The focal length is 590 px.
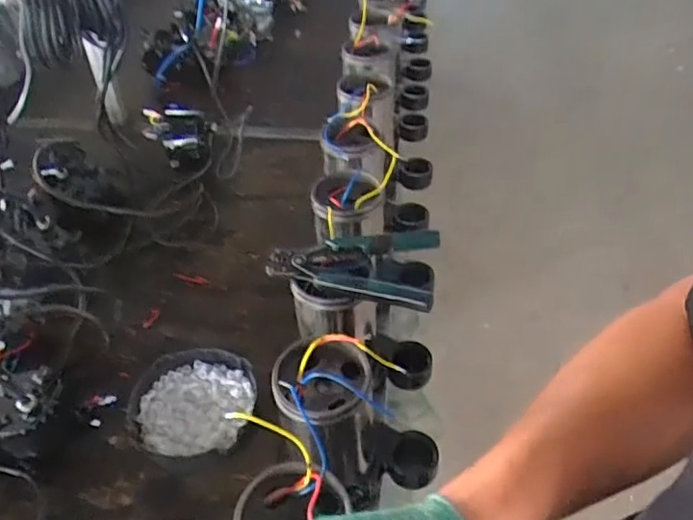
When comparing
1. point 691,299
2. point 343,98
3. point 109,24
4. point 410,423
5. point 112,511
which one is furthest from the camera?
point 410,423

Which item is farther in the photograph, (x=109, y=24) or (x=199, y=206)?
(x=199, y=206)

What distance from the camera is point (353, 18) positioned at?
3.552ft

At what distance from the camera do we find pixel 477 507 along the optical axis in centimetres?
34.0

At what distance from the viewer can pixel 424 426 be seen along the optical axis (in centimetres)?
153.7

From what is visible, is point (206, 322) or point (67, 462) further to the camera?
point (206, 322)

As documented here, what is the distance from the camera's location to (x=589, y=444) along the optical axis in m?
0.361

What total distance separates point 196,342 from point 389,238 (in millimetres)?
341

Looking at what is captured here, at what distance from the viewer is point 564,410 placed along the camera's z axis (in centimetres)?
37.3

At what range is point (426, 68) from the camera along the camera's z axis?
1.349 metres

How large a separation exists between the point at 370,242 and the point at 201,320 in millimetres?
326

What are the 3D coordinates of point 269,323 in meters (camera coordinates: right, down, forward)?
(-0.107, 0.087, 0.815)

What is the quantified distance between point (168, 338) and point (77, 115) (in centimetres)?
57.0

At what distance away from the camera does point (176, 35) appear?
51.14 inches

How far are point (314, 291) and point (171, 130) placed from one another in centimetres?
54.6

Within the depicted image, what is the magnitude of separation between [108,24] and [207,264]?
1.161 ft

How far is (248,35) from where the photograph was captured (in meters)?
1.410

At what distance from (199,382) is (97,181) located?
447 millimetres

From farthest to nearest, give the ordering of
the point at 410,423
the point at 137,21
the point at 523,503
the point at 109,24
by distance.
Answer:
the point at 410,423 → the point at 137,21 → the point at 109,24 → the point at 523,503

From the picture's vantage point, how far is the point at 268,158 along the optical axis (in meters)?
1.107

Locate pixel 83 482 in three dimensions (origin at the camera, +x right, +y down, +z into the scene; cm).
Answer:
(-29.4, 24.9, 66.1)

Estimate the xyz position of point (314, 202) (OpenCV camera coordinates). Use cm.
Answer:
(-4.0, -7.1, 72.9)

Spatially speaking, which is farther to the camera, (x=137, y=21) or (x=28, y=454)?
(x=137, y=21)
